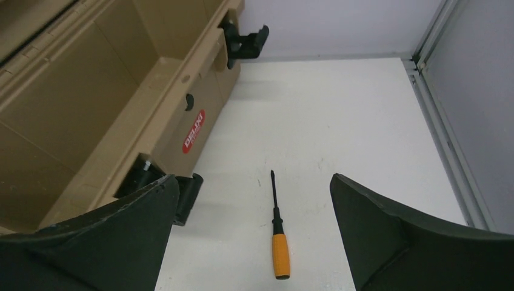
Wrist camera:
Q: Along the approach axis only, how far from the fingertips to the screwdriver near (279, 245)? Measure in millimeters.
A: around 39 millimeters
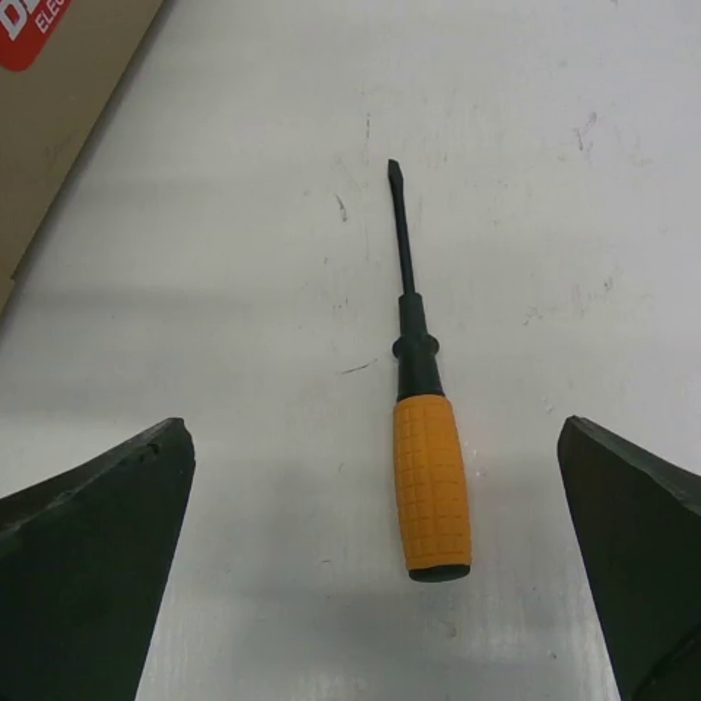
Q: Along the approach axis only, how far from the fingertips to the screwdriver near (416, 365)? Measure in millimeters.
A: around 53 millimeters
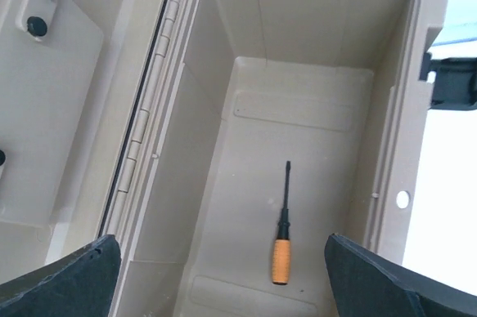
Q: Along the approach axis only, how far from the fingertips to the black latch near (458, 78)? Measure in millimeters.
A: around 209 millimeters
